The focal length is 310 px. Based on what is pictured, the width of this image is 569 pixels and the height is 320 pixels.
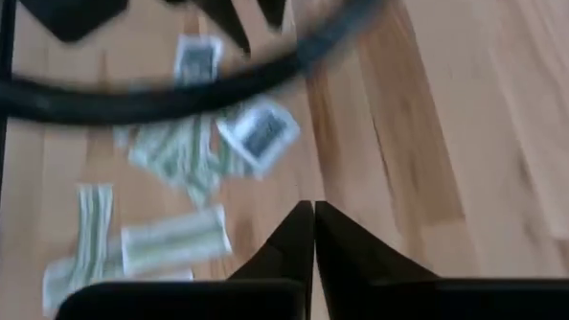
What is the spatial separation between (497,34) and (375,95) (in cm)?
9.3

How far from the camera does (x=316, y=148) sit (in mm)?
234

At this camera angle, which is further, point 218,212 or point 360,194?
point 218,212

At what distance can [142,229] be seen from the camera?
25.7 cm

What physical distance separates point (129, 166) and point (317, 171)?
16.7 centimetres

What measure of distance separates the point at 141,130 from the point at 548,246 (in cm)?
30.7

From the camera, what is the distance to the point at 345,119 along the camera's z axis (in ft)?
0.76

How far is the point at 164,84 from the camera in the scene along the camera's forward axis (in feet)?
0.92

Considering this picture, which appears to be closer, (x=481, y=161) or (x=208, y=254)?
(x=481, y=161)

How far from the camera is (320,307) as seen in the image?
0.21 metres

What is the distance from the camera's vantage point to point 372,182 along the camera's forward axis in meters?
0.22

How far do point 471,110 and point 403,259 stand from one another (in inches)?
7.31

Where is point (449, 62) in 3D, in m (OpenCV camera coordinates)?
(0.118, -0.070, 0.221)

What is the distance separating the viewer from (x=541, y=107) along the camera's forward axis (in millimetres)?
199

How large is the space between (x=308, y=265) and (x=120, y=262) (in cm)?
24.6

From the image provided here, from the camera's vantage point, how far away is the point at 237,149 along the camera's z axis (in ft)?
0.81

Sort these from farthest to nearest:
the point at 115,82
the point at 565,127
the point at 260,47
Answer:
the point at 115,82
the point at 260,47
the point at 565,127

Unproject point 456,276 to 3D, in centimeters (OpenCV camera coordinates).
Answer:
(10.8, 7.3, 19.4)

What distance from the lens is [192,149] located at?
0.26 meters

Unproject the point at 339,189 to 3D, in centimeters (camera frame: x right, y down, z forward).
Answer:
(4.0, 2.1, 22.3)

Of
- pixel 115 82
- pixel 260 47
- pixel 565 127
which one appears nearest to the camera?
pixel 565 127

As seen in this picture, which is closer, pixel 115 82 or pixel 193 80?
pixel 193 80

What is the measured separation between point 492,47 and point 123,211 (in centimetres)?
31.4
